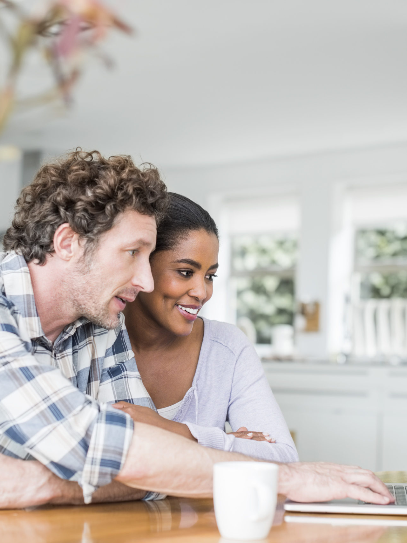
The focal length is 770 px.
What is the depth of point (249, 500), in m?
0.97
